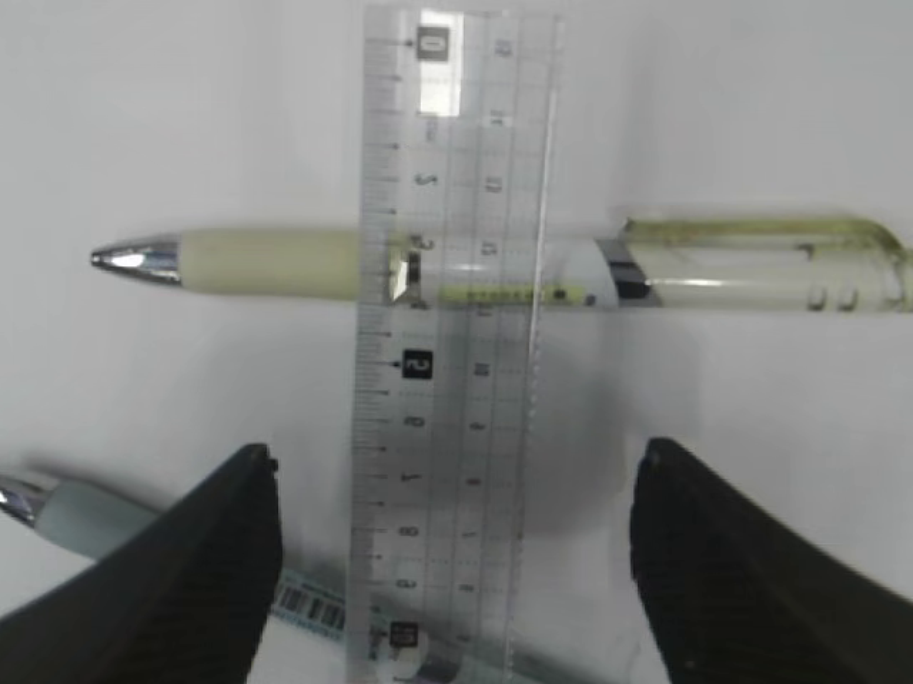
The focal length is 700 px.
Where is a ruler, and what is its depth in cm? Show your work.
Location: (458, 81)
Opposite edges: (357, 344), (534, 350)
Apparent span = sqrt((534 - 357)^2 + (350 - 344)^2) = 177 px
True span ≈ 3.0 cm
Depth = focal length * true span / apparent span = 700 * 3.0 / 177 = 11.9 cm
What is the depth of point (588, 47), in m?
0.116
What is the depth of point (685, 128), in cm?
11.8
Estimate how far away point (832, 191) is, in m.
0.120
